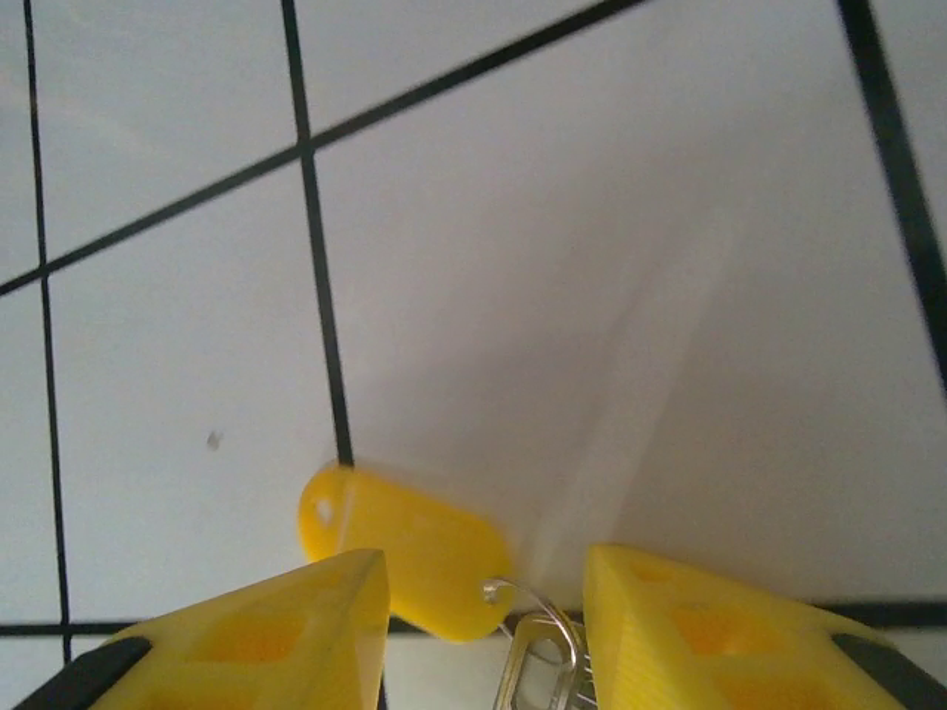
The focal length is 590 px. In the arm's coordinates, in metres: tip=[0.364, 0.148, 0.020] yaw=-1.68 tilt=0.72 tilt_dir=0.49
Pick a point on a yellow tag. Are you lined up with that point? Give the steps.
Yellow tag: pixel (401, 540)
Going straight down, the gripper lands at: (507, 565)
Offset right in the picture ≈ -0.020 m
Offset up in the picture ≈ 0.003 m
Picture right, in the arm's axes = (cos(yaw), sin(yaw)) = (cos(-1.68), sin(-1.68)) = (-0.109, -0.994)
Picture up, in the arm's axes = (-sin(yaw), cos(yaw)) = (0.994, -0.109)
Move = offset right × picture right + offset up × picture up = -0.020 × (-0.109, -0.994) + 0.003 × (0.994, -0.109) = (0.005, 0.020) m
Goal = tip + move = (0.364, 0.148) + (0.005, 0.020) = (0.369, 0.168) m
Distance to move = √(0.005² + 0.020²) = 0.021 m
Lined up (within 0.02 m)? 0.021 ≥ 0.02, so no
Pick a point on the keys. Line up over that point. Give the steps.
Keys: pixel (536, 658)
Going straight down, the gripper lands at: (507, 565)
Offset right in the picture ≈ 0.004 m
Offset up in the picture ≈ -0.016 m
Picture right, in the arm's axes = (cos(yaw), sin(yaw)) = (cos(-1.68), sin(-1.68)) = (-0.109, -0.994)
Picture up, in the arm's axes = (-sin(yaw), cos(yaw)) = (0.994, -0.109)
Move = offset right × picture right + offset up × picture up = 0.004 × (-0.109, -0.994) + (-0.016) × (0.994, -0.109) = (-0.016, -0.002) m
Goal = tip + move = (0.364, 0.148) + (-0.016, -0.002) = (0.348, 0.146) m
Distance to move = √((-0.016)² + (-0.002)²) = 0.016 m
Lined up to begin with (within 0.02 m)? 0.016 < 0.02, so yes
